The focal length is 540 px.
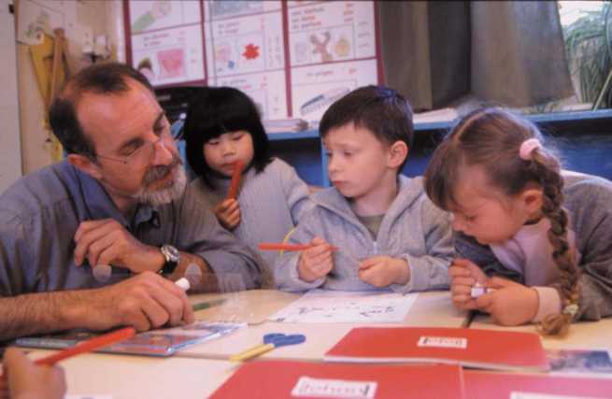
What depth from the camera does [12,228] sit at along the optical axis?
3.55 ft

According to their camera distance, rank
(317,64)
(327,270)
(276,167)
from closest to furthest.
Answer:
(327,270) → (276,167) → (317,64)

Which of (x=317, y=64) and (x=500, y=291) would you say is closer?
(x=500, y=291)

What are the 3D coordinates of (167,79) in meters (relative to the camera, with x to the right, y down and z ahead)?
(-0.54, -0.47, 2.13)

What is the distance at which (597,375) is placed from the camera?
62cm

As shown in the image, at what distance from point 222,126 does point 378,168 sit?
22.0 inches

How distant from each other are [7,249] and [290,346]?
626mm

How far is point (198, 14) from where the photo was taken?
1513 mm

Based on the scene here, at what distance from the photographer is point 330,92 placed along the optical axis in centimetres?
227

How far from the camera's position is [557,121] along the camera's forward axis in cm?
170

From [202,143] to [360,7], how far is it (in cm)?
97

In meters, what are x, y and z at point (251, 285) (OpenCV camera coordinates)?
(-0.14, 0.22, 1.36)

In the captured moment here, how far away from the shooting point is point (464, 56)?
81.0 inches

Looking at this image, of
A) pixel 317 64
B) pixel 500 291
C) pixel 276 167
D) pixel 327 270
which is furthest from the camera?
pixel 317 64

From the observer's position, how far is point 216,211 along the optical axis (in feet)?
5.35

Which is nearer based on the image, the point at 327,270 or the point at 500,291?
the point at 500,291

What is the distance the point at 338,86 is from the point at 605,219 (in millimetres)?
1458

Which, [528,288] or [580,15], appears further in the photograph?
[580,15]

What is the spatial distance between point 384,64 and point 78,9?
1.28m

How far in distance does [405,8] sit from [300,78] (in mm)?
524

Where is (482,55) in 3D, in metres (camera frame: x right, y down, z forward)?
(0.64, -0.52, 1.97)

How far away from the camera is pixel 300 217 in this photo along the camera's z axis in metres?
1.59

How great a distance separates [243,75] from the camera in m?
2.33
